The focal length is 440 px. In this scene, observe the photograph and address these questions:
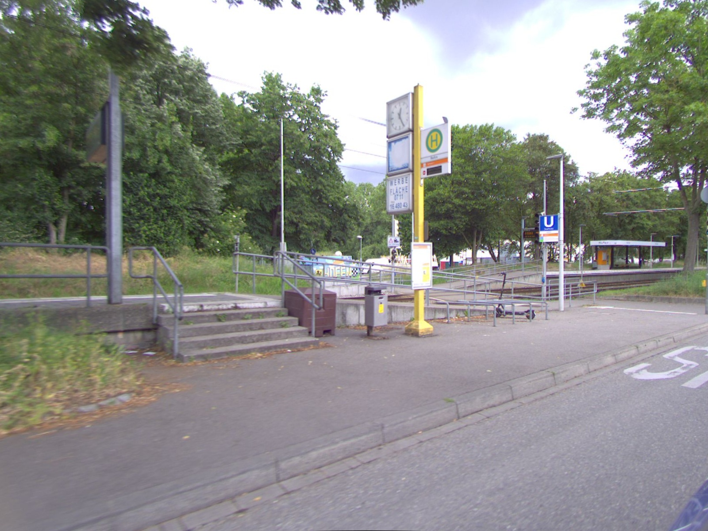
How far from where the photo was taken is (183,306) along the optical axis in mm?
7436

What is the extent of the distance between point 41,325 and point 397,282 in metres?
7.16

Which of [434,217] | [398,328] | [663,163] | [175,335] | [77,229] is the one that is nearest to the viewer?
[175,335]

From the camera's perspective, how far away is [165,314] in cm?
692

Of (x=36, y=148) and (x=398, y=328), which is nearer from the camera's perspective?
(x=398, y=328)

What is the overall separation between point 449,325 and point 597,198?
44.7 m

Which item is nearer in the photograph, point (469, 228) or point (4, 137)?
point (4, 137)

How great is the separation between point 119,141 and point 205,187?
47.3 ft

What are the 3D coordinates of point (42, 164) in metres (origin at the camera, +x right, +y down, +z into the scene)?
(-11.79, -3.69, 17.06)

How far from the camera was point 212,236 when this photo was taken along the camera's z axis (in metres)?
23.3

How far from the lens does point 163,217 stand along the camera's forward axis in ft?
63.0

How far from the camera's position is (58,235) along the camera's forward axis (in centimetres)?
1739

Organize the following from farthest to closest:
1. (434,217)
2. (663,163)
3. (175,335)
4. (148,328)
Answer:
(434,217) → (663,163) → (148,328) → (175,335)

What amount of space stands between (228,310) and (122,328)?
160cm

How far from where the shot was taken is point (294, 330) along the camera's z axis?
24.6 feet

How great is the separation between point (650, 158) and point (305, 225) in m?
17.0

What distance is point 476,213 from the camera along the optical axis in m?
31.9

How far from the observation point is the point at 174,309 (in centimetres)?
732

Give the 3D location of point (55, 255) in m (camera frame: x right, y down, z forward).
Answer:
(-11.21, -0.36, 16.90)

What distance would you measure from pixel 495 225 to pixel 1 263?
30014 millimetres

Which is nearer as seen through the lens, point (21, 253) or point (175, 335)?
point (175, 335)

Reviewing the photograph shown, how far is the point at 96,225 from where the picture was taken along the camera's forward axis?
18.8 m

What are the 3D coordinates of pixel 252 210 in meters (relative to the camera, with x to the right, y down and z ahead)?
(-5.73, -2.97, 25.08)
